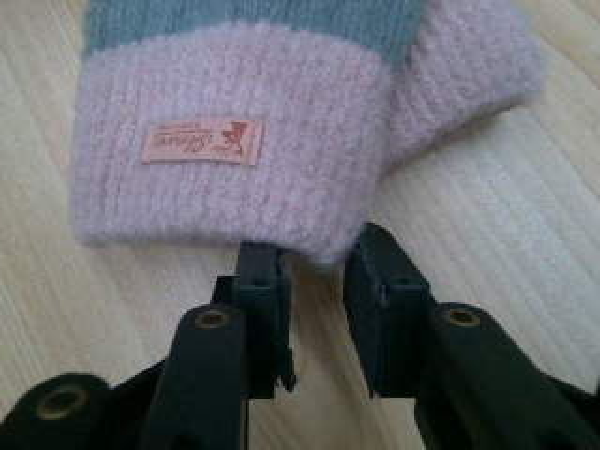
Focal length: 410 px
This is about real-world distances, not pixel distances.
What distance is there between pixel (42, 100) and pixel (182, 57)? Tell me briefly.
Answer:
58 millimeters
Please give distance of pixel (135, 362) from pixel (360, 270). Tell me briefly.
Answer:
About 77 millimeters.
Which lies at a shorter distance from the camera: pixel (42, 100) or pixel (182, 57)? Tell me briefly.
Answer:
The closer one is pixel (182, 57).
Estimate depth: pixel (135, 362). Tell me briefly.
Answer:
Approximately 118 millimeters.
